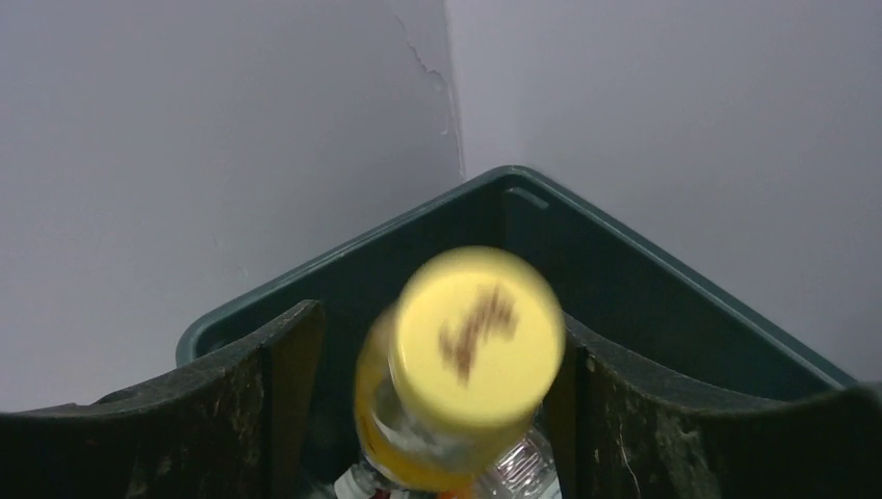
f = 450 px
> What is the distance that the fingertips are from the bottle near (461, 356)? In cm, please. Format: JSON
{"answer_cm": 5.4}
